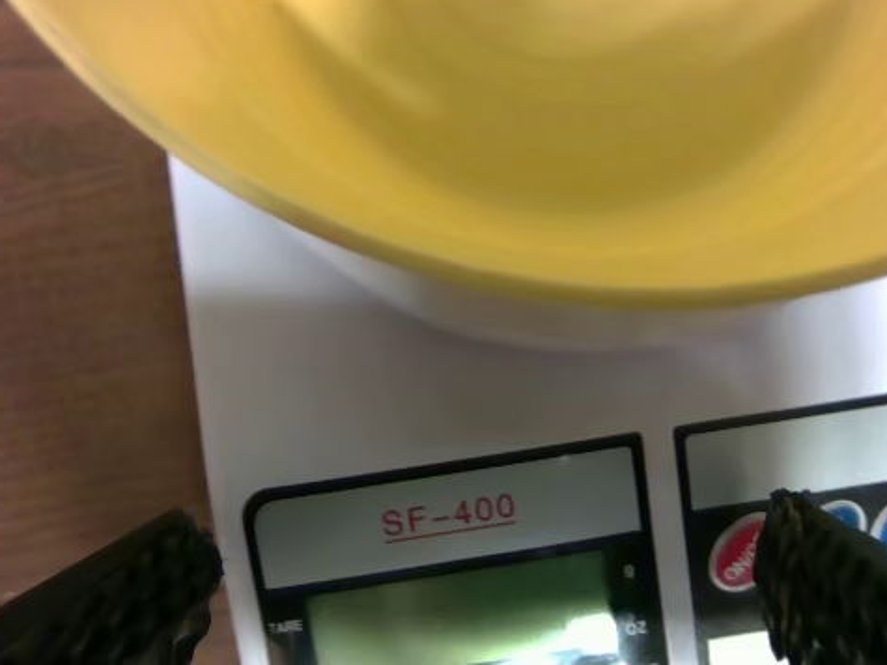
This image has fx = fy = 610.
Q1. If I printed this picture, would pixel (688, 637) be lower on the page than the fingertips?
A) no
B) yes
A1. B

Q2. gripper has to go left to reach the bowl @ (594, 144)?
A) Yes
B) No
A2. B

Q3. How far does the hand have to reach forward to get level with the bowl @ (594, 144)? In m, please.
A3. 0.018 metres

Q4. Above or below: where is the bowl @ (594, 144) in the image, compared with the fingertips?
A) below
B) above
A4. B

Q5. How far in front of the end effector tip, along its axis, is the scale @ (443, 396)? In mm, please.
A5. 16 millimetres

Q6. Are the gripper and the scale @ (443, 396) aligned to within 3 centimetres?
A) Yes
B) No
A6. A

